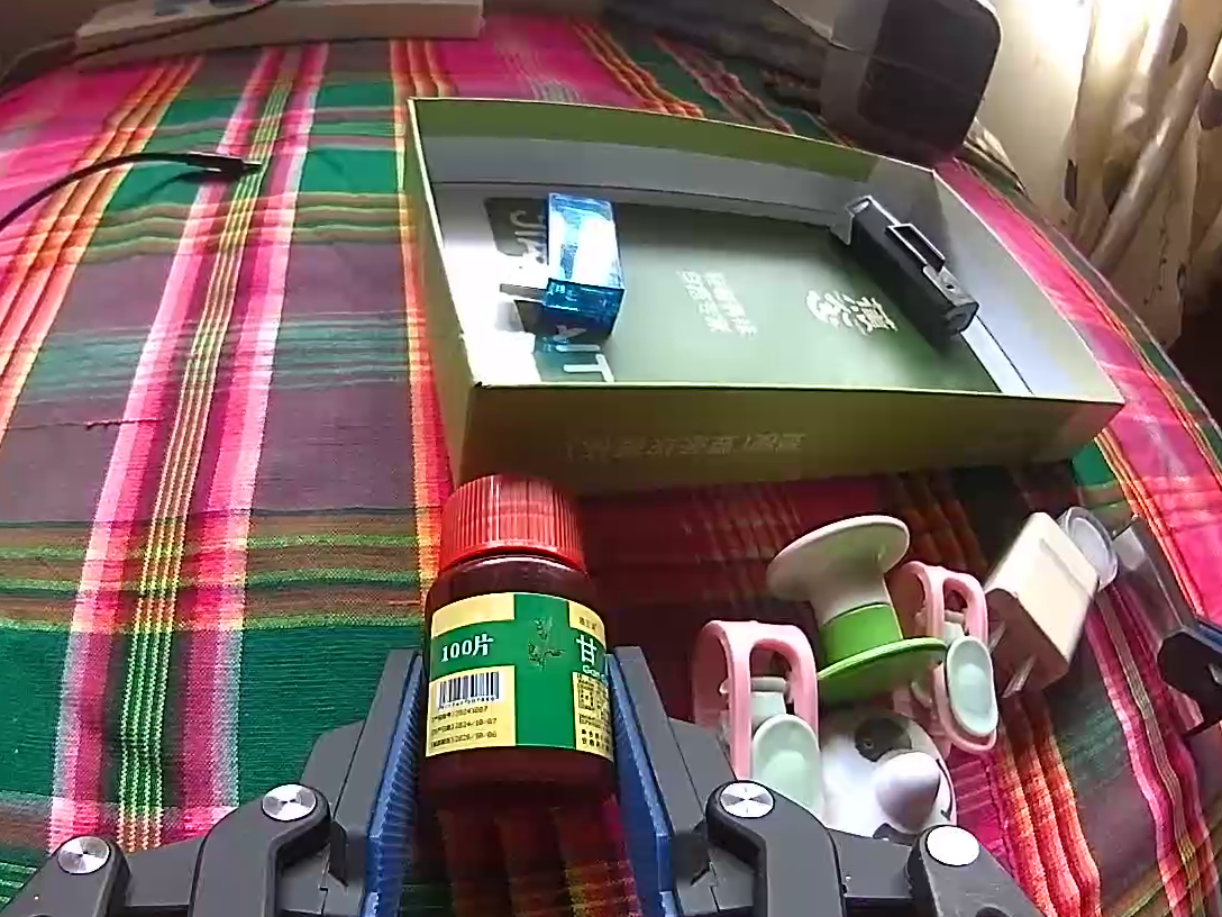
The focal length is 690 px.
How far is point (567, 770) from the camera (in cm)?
9.3
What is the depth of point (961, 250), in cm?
25.0
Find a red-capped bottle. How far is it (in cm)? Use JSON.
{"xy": [519, 662], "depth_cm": 10.0}
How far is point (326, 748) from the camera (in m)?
0.091
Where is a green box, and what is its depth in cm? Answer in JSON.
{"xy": [756, 357], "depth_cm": 19.9}
